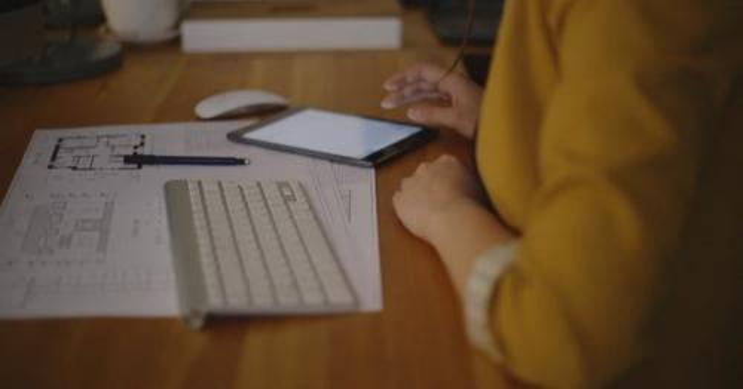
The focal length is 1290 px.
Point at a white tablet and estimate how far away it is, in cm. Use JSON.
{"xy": [335, 135], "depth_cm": 137.4}
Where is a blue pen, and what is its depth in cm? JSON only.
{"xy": [183, 161], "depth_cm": 131.3}
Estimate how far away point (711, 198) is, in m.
1.05
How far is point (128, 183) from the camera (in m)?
1.27
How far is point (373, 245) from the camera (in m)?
1.16
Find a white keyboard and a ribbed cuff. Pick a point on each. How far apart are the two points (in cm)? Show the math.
White keyboard: at (251, 250), depth ~ 111.9 cm
Ribbed cuff: at (485, 296), depth ~ 102.5 cm
Difference in the image plane ~ 19.7 cm
Depth difference = 111.9 - 102.5 = 9.4 cm
Straight-line distance = sqrt(difference in the image plane**2 + depth difference**2) = sqrt(19.7**2 + 9.4**2) = 21.8 cm
